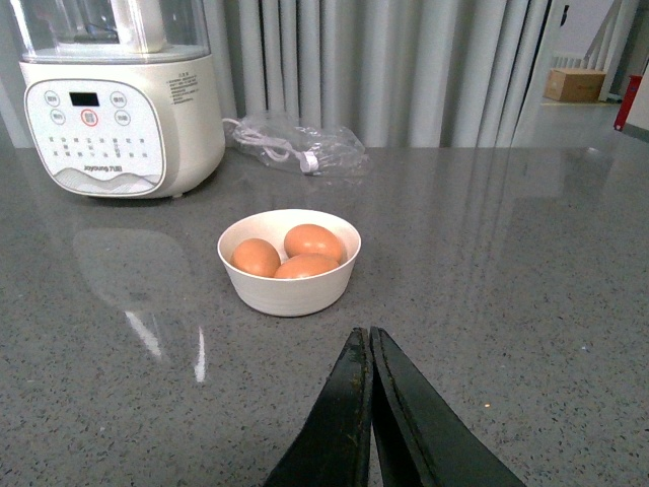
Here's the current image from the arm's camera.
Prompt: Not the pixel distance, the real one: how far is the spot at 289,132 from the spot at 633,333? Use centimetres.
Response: I'd say 50.7 cm.

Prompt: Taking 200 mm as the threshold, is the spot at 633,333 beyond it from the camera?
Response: Yes.

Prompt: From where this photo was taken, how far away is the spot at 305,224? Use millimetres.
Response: 373 mm from the camera.

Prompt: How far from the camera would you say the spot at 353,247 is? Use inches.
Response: Roughly 13.7 in.

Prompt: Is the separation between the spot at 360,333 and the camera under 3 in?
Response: No.

